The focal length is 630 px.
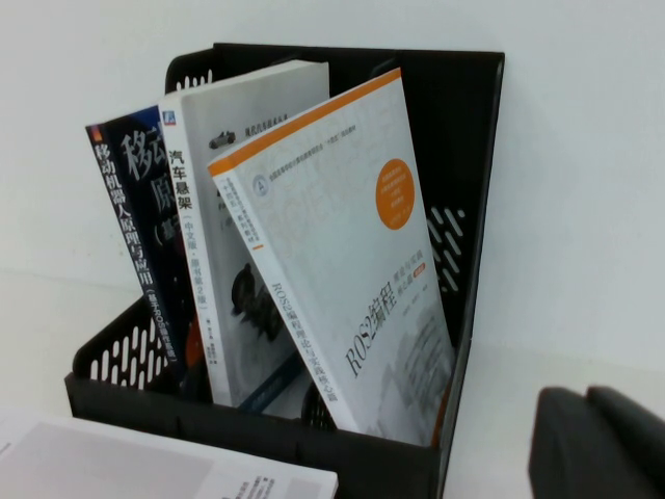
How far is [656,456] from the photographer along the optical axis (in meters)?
0.091

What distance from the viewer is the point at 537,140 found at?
0.515 m

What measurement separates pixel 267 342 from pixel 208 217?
12.4 centimetres

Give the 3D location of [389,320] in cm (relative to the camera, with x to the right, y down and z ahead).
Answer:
(4.1, 4.1, 44.4)

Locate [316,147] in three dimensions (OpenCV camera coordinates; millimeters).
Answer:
(-8, -70, 378)

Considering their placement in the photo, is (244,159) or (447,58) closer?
(244,159)

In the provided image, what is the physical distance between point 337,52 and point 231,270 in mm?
218

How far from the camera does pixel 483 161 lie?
51.9cm

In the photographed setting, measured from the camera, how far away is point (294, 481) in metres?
0.376

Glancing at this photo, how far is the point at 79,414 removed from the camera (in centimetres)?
42.5

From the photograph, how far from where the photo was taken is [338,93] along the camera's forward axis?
0.527m

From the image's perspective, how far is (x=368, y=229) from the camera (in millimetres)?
427

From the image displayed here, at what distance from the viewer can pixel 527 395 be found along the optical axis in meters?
0.553

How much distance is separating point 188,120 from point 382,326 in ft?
0.613

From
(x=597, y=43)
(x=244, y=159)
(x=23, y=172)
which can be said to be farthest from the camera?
(x=23, y=172)

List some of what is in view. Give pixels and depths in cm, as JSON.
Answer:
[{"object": "stand", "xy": [468, 187], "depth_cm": 53.4}]

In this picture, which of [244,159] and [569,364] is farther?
[569,364]

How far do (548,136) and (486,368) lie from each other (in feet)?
0.708
